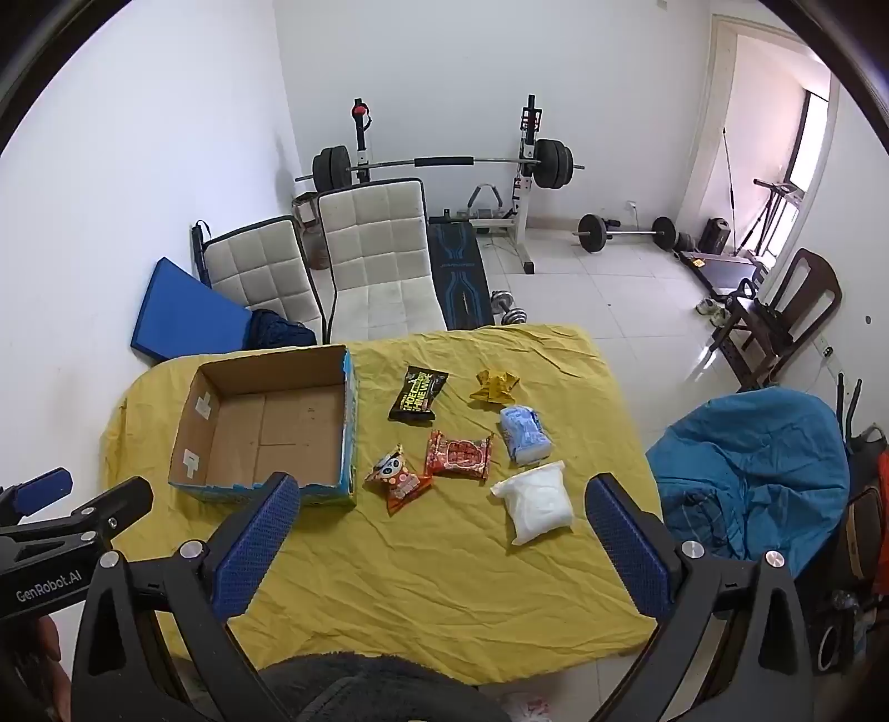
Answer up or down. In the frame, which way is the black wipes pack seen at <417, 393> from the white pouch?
up
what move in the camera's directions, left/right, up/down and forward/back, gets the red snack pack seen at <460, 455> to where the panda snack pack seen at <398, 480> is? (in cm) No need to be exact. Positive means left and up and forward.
(10, -3, -4)
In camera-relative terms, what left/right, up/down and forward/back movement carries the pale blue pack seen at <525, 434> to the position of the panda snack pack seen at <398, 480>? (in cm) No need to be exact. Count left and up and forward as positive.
(21, -7, -4)
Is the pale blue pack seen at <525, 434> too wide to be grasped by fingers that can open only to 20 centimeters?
no
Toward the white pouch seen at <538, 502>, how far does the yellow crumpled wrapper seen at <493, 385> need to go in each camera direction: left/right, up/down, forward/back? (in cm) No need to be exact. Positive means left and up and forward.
(-5, -18, -14)
